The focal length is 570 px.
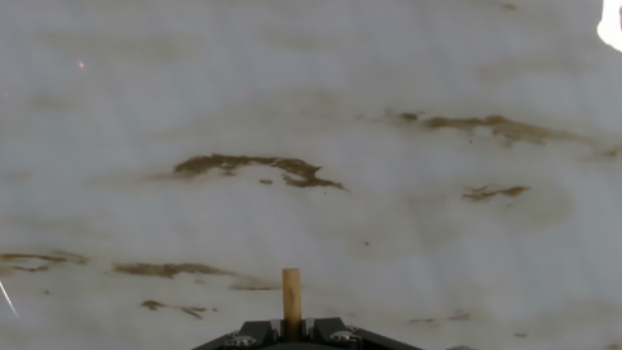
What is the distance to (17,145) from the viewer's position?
353 millimetres

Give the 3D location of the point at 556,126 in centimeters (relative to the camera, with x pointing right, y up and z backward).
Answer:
(16.6, 3.3, -39.5)

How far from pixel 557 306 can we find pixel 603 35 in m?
0.188

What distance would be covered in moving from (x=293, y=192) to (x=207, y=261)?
72 mm

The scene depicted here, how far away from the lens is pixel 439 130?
385mm

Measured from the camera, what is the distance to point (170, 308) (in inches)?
14.73

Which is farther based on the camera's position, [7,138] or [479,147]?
[479,147]

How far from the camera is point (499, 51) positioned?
38.5 cm

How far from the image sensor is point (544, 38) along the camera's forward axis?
388 millimetres

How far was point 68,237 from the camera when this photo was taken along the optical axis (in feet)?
1.186

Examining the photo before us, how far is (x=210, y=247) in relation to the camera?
37.4 cm

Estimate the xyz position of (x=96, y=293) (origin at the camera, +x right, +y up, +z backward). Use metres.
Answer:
(-0.138, -0.076, -0.367)

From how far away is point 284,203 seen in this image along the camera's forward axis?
1.237ft

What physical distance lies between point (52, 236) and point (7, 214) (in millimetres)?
30

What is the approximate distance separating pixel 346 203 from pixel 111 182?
0.151 meters

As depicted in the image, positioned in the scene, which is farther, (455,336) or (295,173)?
(455,336)

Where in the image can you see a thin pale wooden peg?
(292, 297)
